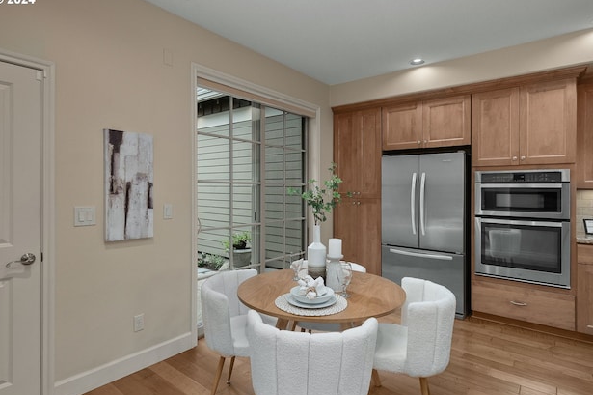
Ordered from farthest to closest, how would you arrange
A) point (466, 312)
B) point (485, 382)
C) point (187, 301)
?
point (466, 312) → point (187, 301) → point (485, 382)

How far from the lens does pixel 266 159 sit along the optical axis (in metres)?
3.76

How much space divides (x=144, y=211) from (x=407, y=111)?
3006 millimetres

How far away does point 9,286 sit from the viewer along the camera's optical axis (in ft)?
6.45

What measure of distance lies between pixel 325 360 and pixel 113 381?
72.7 inches

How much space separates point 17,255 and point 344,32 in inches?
114

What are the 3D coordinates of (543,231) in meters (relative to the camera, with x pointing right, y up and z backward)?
(2.30, -0.31, -3.17)

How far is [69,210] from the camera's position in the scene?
216 centimetres

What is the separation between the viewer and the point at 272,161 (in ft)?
12.6

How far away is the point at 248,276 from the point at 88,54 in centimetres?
182

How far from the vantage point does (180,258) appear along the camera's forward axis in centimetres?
281

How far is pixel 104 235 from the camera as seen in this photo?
91.2 inches

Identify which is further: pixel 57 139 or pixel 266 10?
pixel 266 10

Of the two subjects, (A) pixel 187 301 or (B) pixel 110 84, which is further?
(A) pixel 187 301

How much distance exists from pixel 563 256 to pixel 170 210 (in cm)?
346

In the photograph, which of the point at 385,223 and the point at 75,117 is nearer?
the point at 75,117

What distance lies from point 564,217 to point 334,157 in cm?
253

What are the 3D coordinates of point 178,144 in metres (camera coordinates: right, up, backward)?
(-0.95, 0.43, -2.77)

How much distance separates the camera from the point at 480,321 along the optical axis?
11.5 feet

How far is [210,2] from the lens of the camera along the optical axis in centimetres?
254

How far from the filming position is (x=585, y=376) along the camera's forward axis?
2.47 meters

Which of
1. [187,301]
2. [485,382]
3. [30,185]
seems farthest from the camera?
[187,301]

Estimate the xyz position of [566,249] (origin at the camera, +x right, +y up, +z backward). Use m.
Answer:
(2.43, -0.47, -3.05)
